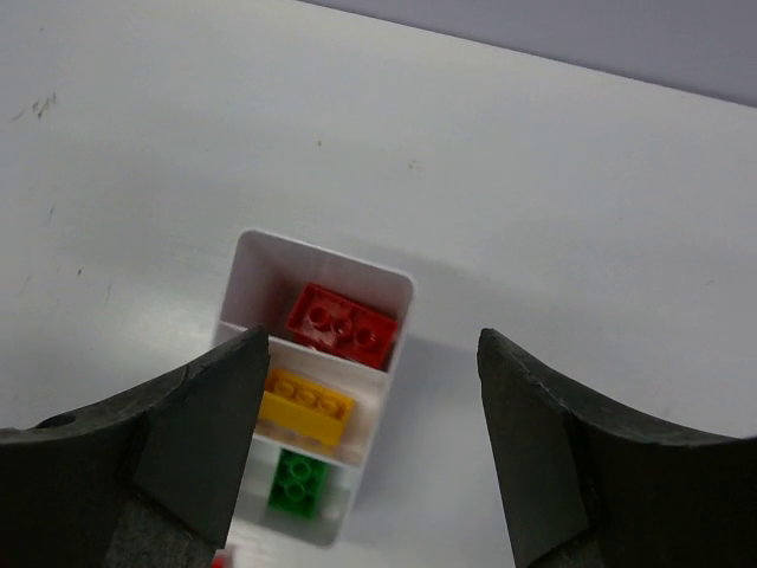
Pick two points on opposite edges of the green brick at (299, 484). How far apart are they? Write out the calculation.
Physical span: about 3.2 cm
Endpoints: (275, 478), (321, 491)
Span in pixels = sqrt((321 - 275)^2 + (491 - 478)^2) = 48 px
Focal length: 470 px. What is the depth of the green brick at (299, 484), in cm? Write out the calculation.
Distance from the camera = focal length * physical span / span in pixels = 470 * 3.2 / 48 = 31.3 cm
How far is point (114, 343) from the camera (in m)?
0.35
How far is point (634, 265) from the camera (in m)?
0.38
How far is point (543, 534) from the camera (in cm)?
8.7
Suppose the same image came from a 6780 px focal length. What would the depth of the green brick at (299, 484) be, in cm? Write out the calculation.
Distance from the camera = focal length * physical span / span in pixels = 6780 * 3.2 / 48 = 452.0 cm
